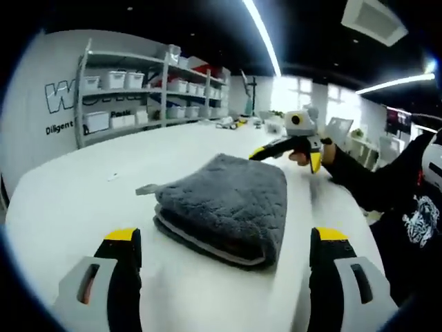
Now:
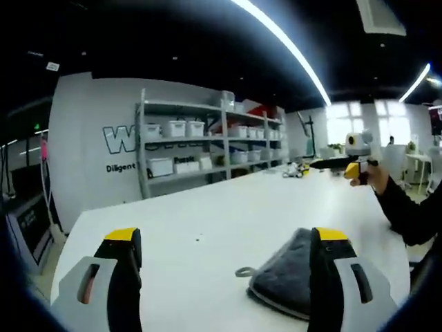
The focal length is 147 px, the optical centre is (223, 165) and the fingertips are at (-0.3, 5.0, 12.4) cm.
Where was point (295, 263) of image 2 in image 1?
[209, 182]
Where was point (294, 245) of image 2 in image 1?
[211, 167]
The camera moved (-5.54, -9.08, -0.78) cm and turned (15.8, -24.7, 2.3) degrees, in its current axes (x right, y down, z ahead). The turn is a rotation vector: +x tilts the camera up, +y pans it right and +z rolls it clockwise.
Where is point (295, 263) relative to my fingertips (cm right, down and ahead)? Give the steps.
In image 1: (209, 182)
Lens distortion: too large to triangulate
Estimated depth ≈ 18.3 cm
Right of the camera ≈ 12.0 cm
Down from the camera ≈ 16.5 cm
From the fingertips = (right, down, depth) - fingertips = (12.0, 16.5, 18.3) - (-0.3, 5.0, 12.4) = (12.3, 11.5, 5.9) cm
Would the fingertips close on that exact spot? no
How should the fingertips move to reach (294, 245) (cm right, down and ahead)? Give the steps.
In image 1: (211, 167)
Lens distortion: too large to triangulate
Estimated depth ≈ 23.7 cm
Right of the camera ≈ 14.2 cm
Down from the camera ≈ 16.1 cm
From the fingertips = (right, down, depth) - fingertips = (14.2, 16.1, 23.7) - (-0.3, 5.0, 12.4) = (14.5, 11.1, 11.3) cm
Would the fingertips close on that exact spot? no
